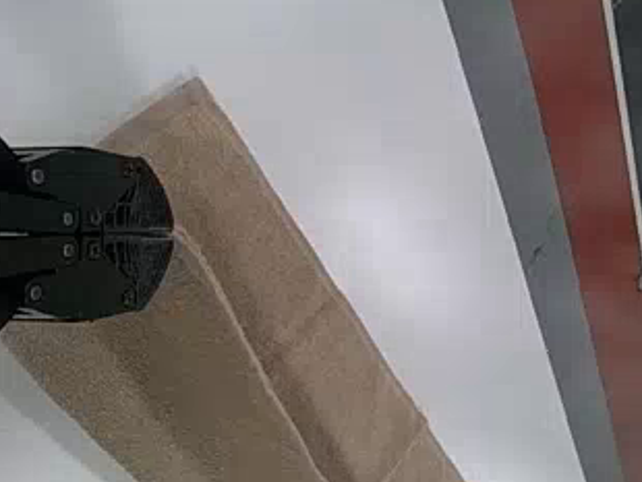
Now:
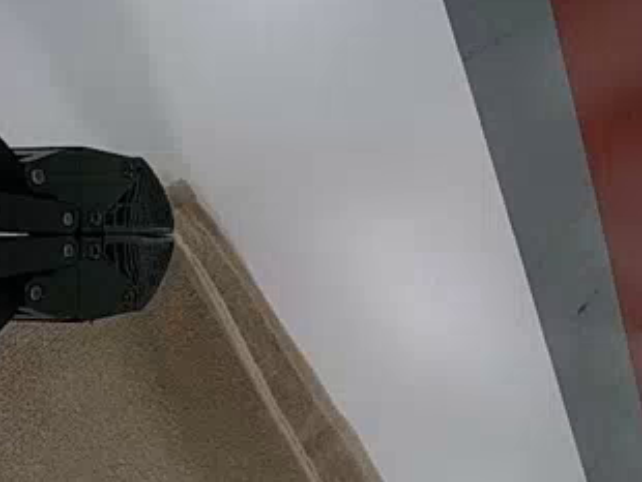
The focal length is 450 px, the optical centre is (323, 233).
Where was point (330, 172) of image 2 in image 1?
[326, 52]
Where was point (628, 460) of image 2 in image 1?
[581, 387]
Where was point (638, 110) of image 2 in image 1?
[583, 61]
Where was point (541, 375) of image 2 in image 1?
[507, 252]
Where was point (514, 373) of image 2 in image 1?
[484, 247]
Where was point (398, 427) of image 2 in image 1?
[392, 283]
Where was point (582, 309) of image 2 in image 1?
[538, 250]
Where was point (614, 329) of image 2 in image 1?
[566, 268]
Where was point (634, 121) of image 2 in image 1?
[579, 71]
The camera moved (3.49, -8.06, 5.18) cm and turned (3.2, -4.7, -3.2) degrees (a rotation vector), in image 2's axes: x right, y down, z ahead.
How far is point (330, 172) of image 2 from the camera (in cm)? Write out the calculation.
Same point in image 1: (326, 52)
Lens distortion: small
Corrected for the turn = (326, 52) rotated by (-3.2, 4.7, 3.2) degrees = (372, 81)
Parallax in y = 81 - 172 = -91 px
Pixels from centre = 81 - 233 = -152 px
Depth = (focal length × move down - pixels from centre × move ahead) / parallax = (450 × (-8.06) - (-152) × 5.18) / (-91) = (-3627 - (-787.36)) / (-91) = -2839.64 / (-91) = 31.2 cm
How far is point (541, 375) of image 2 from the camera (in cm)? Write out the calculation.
Same point in image 1: (507, 252)
Lens distortion: small
Corrected for the turn = (507, 252) rotated by (-3.2, 4.7, 3.2) degrees = (551, 290)
Parallax in y = 290 - 375 = -85 px
Pixels from centre = 290 - 233 = 57 px
Depth = (focal length × move down - pixels from centre × move ahead) / parallax = (450 × (-8.06) - 57 × 5.18) / (-85) = (-3627 - 295.26) / (-85) = -3922.26 / (-85) = 46.1 cm
